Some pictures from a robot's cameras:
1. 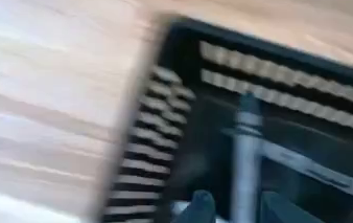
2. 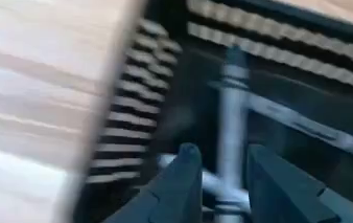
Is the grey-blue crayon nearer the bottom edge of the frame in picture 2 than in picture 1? No
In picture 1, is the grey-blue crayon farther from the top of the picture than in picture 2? Yes
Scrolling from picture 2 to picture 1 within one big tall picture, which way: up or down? Up
